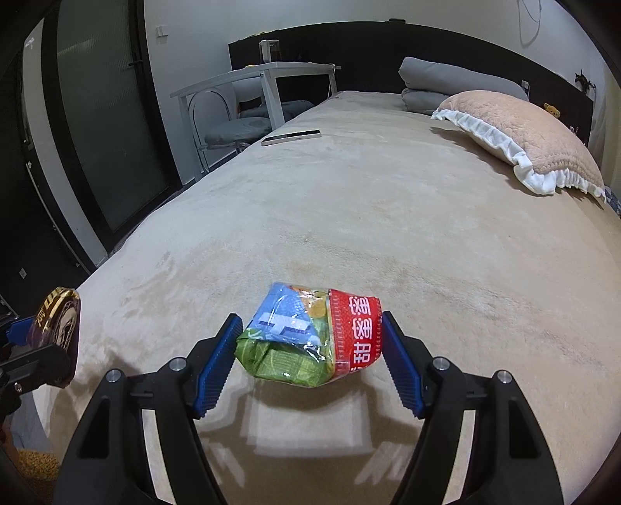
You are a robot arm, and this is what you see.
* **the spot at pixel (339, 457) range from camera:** 11 cm.
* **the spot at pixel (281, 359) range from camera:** 10 cm.
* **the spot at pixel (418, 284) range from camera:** 19 cm.
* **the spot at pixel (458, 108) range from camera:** 44 cm.
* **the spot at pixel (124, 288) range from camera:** 22 cm.
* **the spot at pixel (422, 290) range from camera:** 18 cm.
